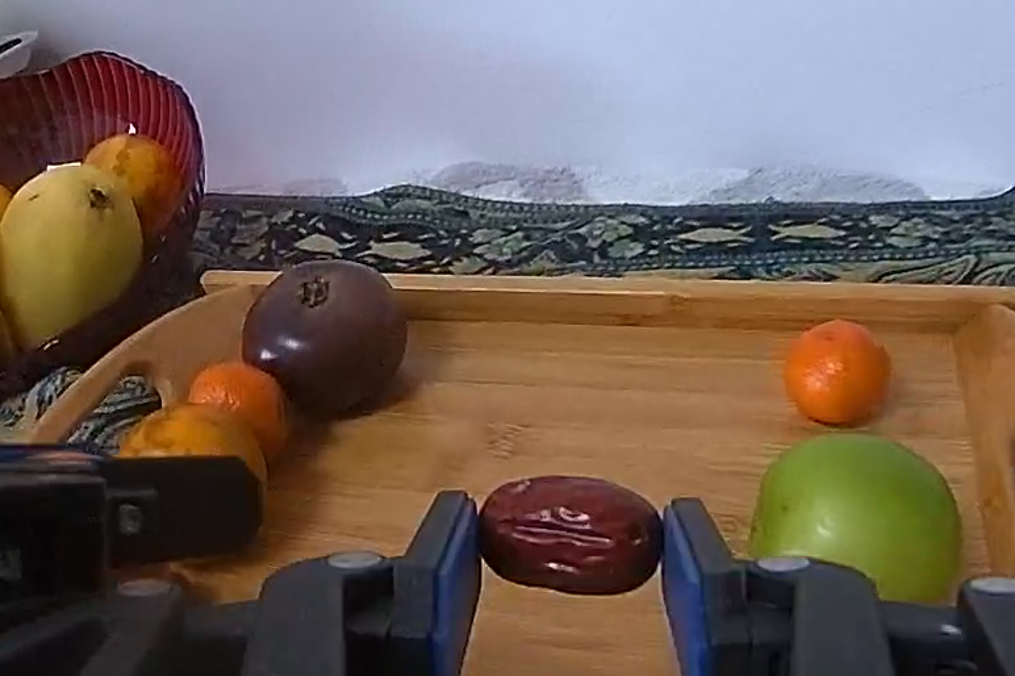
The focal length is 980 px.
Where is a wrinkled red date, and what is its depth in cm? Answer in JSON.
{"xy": [550, 530], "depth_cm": 13.5}
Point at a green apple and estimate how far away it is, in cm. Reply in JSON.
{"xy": [856, 500], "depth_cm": 22.8}
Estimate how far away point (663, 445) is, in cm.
33.6
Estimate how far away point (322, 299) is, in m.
0.36
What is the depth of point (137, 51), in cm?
65.5
